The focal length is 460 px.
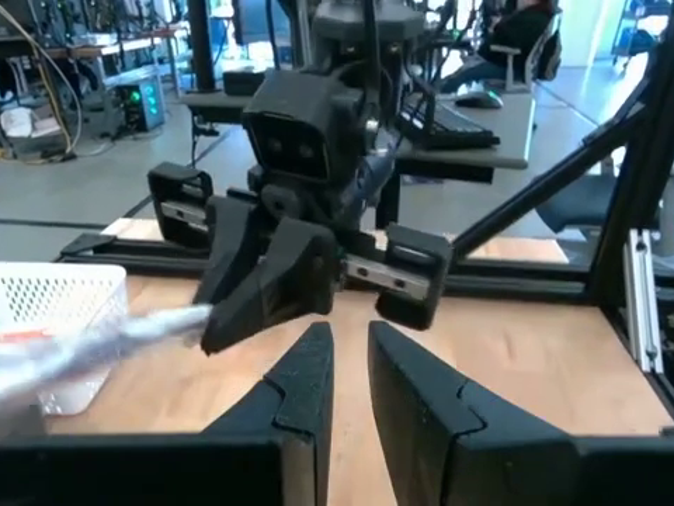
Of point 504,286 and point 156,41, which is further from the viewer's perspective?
point 156,41

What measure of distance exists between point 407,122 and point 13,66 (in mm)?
4384

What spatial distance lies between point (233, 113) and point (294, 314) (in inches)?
35.00

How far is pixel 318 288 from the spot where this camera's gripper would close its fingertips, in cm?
13.0

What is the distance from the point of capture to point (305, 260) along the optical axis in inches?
8.89

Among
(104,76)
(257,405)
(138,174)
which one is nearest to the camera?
(257,405)

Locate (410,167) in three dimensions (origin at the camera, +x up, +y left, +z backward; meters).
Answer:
(0.170, -0.145, -0.924)

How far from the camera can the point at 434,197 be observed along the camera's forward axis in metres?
2.689

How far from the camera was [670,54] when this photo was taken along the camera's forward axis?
44.1 centimetres

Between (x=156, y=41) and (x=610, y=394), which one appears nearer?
(x=610, y=394)

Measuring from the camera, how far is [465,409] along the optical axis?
0.066 m

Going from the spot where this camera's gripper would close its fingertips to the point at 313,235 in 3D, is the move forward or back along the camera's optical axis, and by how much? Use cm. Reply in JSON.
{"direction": "forward", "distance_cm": 11.4}

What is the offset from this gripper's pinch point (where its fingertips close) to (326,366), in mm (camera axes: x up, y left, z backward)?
(0, 4, 29)

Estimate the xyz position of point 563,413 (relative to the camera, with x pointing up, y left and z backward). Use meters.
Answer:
(-0.147, -0.207, -0.429)

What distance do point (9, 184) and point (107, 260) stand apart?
3546 millimetres

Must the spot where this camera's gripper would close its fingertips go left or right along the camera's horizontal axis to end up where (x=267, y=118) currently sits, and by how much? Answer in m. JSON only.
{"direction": "left", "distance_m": 0.036}

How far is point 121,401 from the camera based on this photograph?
1.405ft

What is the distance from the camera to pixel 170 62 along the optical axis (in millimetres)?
4941

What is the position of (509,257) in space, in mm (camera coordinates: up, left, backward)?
(-7, -245, -671)

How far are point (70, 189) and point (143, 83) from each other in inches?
65.72

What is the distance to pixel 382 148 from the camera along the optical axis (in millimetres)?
302

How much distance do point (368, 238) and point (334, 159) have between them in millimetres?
45

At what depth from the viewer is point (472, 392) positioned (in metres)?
0.071

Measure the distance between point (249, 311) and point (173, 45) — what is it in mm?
5576

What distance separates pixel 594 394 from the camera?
0.451 meters

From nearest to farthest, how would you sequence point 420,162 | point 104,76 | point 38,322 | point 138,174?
point 38,322
point 420,162
point 138,174
point 104,76

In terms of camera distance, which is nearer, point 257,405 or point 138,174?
point 257,405
